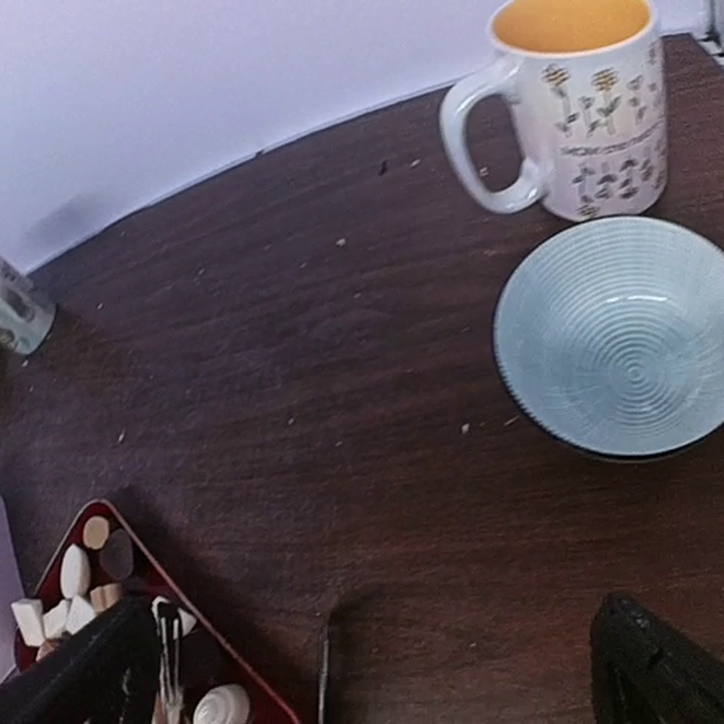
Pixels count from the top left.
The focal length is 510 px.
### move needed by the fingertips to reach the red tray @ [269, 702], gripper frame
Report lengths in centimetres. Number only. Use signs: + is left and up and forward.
(5.1, -16.3, 6.8)

